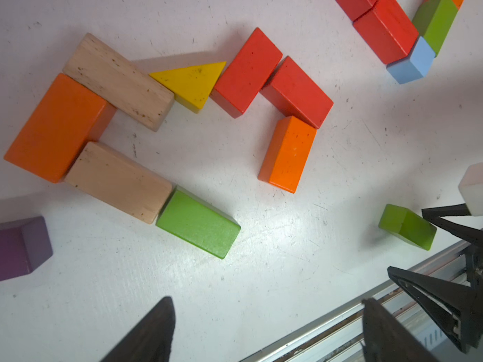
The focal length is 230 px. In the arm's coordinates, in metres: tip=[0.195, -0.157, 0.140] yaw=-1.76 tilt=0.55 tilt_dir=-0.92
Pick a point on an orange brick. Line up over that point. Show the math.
Orange brick: at (287, 154)
Where the gripper would land: (217, 236)
Error right in the picture ≈ 0.061 m
Error up in the picture ≈ 0.063 m
Picture right, in the arm's axes = (cos(yaw), sin(yaw)) = (cos(-1.76), sin(-1.76)) = (-0.188, -0.982)
Picture up, in the arm's axes = (-sin(yaw), cos(yaw)) = (0.982, -0.188)
Move = error right × picture right + error up × picture up = 0.061 × (-0.188, -0.982) + 0.063 × (0.982, -0.188) = (0.050, -0.072) m
Target = tip + move = (0.195, -0.157) + (0.050, -0.072) = (0.245, -0.229) m
Length of the move = √(0.050² + (-0.072)²) = 0.088 m
Already lined up (within 0.02 m)? 0.088 ≥ 0.02, so no
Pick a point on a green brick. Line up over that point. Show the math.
Green brick: at (199, 222)
Where the gripper would land: (217, 236)
Error right in the picture ≈ -0.015 m
Error up in the picture ≈ 0.012 m
Picture right, in the arm's axes = (cos(yaw), sin(yaw)) = (cos(-1.76), sin(-1.76)) = (-0.188, -0.982)
Picture up, in the arm's axes = (-sin(yaw), cos(yaw)) = (0.982, -0.188)
Move = error right × picture right + error up × picture up = -0.015 × (-0.188, -0.982) + 0.012 × (0.982, -0.188) = (0.015, 0.012) m
Target = tip + move = (0.195, -0.157) + (0.015, 0.012) = (0.210, -0.145) m
Length of the move = √(0.015² + 0.012²) = 0.019 m
Already lined up (within 0.02 m)? 0.019 < 0.02, so yes
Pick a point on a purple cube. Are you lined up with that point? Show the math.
Purple cube: at (2, 250)
Where the gripper would land: (217, 236)
Error right in the picture ≈ -0.130 m
Error up in the picture ≈ 0.008 m, ignoring height (the point only appears below the landing spot because of the viewpoint)
Picture right, in the arm's axes = (cos(yaw), sin(yaw)) = (cos(-1.76), sin(-1.76)) = (-0.188, -0.982)
Picture up, in the arm's axes = (-sin(yaw), cos(yaw)) = (0.982, -0.188)
Move = error right × picture right + error up × picture up = -0.130 × (-0.188, -0.982) + 0.008 × (0.982, -0.188) = (0.032, 0.126) m
Target = tip + move = (0.195, -0.157) + (0.032, 0.126) = (0.227, -0.031) m
Length of the move = √(0.032² + 0.126²) = 0.130 m
Lined up (within 0.02 m)? 0.130 ≥ 0.02, so no
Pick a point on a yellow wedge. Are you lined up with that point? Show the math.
Yellow wedge: at (192, 83)
Where the gripper would land: (217, 236)
Error right in the picture ≈ -0.017 m
Error up in the picture ≈ 0.110 m
Picture right, in the arm's axes = (cos(yaw), sin(yaw)) = (cos(-1.76), sin(-1.76)) = (-0.188, -0.982)
Picture up, in the arm's axes = (-sin(yaw), cos(yaw)) = (0.982, -0.188)
Move = error right × picture right + error up × picture up = -0.017 × (-0.188, -0.982) + 0.110 × (0.982, -0.188) = (0.111, -0.004) m
Target = tip + move = (0.195, -0.157) + (0.111, -0.004) = (0.306, -0.161) m
Length of the move = √(0.111² + (-0.004)²) = 0.111 m
Lined up (within 0.02 m)? 0.111 ≥ 0.02, so no
